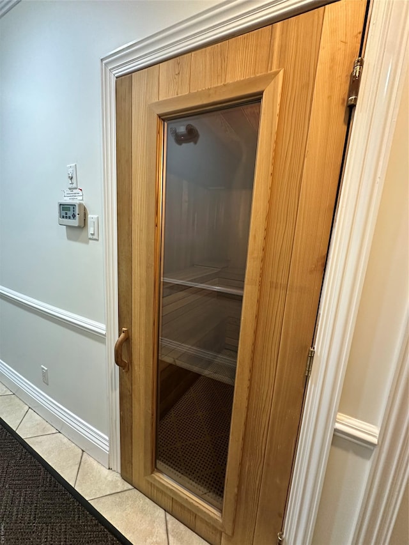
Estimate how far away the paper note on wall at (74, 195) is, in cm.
124.3
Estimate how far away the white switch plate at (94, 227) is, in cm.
118.6
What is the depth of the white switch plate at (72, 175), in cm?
121.9
